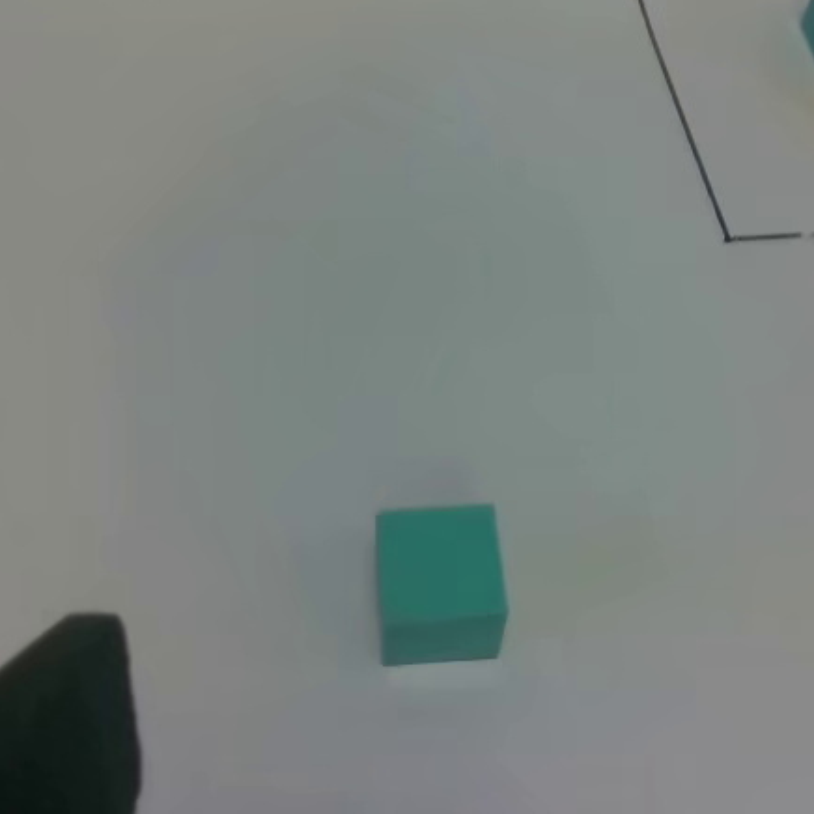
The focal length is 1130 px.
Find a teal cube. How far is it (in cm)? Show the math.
Location: (443, 594)
Endpoints: (436, 507), (446, 660)
Apparent size = sqrt((446 - 436)^2 + (660 - 507)^2) = 153 px
True size: about 5.0 cm
Depth = focal length * true size / apparent size = 1130 * 5.0 / 153 = 36.9 cm
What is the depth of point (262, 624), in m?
0.382
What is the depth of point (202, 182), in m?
0.503
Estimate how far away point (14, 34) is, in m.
0.557
